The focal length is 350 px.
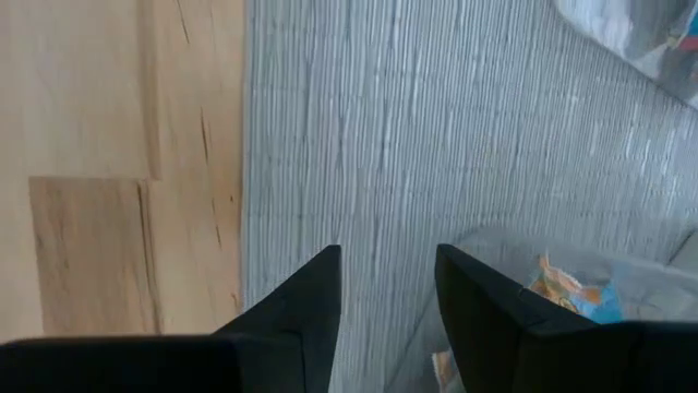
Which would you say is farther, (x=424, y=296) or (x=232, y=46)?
(x=424, y=296)

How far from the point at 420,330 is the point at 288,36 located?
162mm

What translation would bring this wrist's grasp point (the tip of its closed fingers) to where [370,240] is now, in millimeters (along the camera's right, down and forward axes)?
(-4, 3, 68)

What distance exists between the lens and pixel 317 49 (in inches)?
6.00

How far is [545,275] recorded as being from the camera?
189mm

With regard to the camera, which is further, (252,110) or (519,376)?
(252,110)

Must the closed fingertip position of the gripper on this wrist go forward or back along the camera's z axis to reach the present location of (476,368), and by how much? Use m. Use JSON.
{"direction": "back", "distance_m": 0.033}

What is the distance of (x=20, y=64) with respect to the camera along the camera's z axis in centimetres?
12.3

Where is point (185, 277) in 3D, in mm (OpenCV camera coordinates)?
(-75, 35, 154)

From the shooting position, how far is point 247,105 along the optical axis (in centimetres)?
14.7

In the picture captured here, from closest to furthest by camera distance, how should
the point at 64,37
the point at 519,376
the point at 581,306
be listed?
the point at 519,376, the point at 64,37, the point at 581,306

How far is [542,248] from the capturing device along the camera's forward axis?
211 millimetres

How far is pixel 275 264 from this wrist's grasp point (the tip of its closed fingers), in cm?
7.5

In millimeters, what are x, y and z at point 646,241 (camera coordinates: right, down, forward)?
(197, 30, 238)

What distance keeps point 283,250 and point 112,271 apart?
0.229 ft

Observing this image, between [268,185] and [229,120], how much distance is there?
0.03 m

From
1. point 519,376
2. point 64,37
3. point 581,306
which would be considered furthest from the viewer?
point 581,306

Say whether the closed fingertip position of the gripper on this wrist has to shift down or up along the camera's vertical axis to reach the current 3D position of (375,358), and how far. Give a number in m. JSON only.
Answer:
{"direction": "down", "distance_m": 0.069}

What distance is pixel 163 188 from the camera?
0.14m

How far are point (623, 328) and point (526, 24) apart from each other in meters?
0.18

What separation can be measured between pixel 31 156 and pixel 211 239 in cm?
7.0

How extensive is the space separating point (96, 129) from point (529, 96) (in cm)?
20.2

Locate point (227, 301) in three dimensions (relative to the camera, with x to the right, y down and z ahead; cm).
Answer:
(-5.9, 4.8, 16.1)

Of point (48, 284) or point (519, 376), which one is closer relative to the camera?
point (519, 376)

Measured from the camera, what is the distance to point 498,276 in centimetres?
7.9

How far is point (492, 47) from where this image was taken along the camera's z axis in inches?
6.96

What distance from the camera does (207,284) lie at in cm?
15.7
